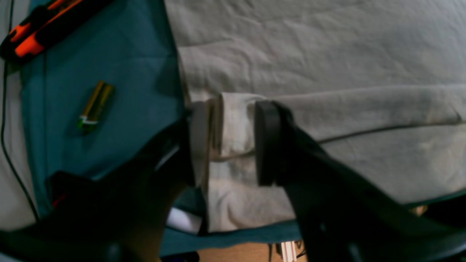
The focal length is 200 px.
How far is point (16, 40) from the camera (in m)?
0.188
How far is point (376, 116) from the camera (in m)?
0.202
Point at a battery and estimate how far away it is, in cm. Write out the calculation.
Pixel: (95, 106)
Endpoints: (83, 130), (107, 83)
Span in the image = √((107 - 83)² + (130 - 83)²) = 53 px
Real span ≈ 5.0 cm
Depth = focal length × real span / span in the image = 200 × 5.0 / 53 = 18.9 cm
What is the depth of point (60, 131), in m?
0.197
